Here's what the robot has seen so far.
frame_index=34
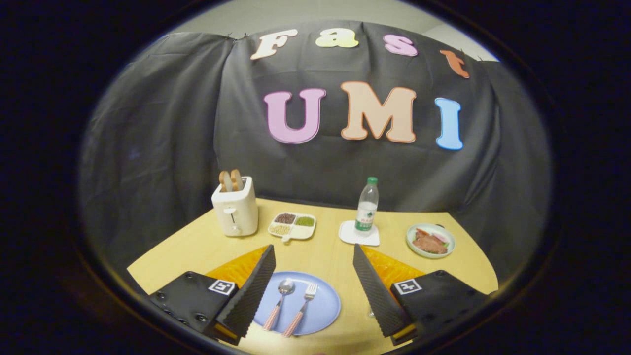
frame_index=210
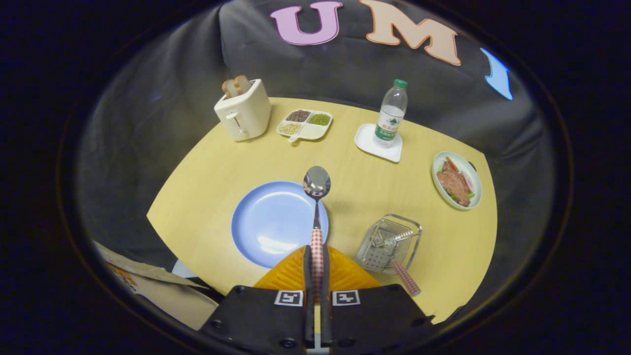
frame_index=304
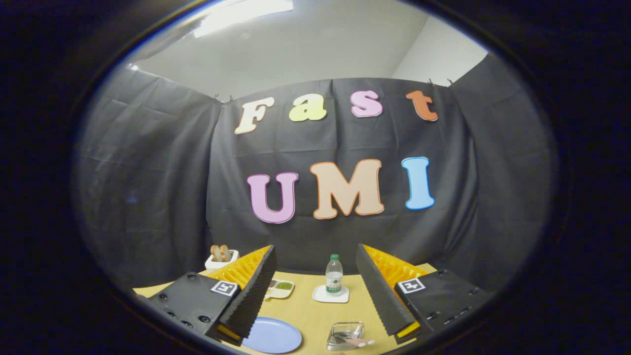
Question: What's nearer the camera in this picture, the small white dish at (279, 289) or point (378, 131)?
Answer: The small white dish at (279, 289).

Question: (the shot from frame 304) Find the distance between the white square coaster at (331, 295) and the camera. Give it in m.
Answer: 0.459 meters.

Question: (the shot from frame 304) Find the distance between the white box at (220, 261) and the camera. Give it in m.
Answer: 0.502 meters.

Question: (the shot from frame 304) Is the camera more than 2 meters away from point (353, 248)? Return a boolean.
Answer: False

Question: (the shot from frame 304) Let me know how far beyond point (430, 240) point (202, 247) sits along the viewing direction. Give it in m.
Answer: 0.168 meters.

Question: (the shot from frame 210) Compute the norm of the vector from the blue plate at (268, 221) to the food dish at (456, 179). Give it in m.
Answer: 0.493 meters.

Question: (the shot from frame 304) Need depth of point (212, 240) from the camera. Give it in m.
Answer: 0.868 meters.

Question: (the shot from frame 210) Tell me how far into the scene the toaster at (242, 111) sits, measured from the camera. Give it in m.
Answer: 0.370 meters.

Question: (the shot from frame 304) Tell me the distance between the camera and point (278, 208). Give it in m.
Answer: 0.818 meters.

